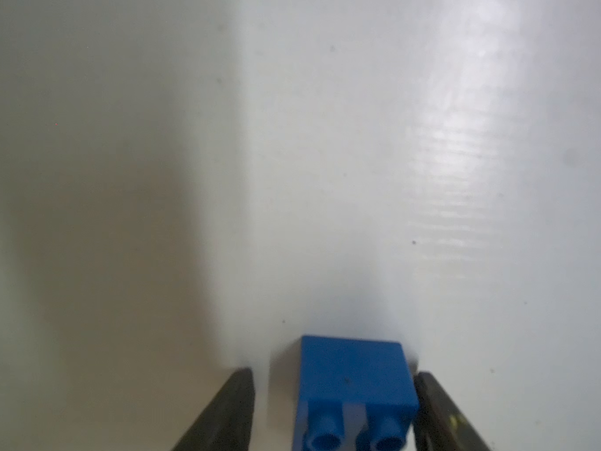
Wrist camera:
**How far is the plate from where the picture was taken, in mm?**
not in this picture

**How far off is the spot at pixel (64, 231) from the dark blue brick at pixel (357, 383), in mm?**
81mm

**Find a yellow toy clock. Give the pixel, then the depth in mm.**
not in frame

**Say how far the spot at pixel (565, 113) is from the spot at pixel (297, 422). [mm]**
95mm

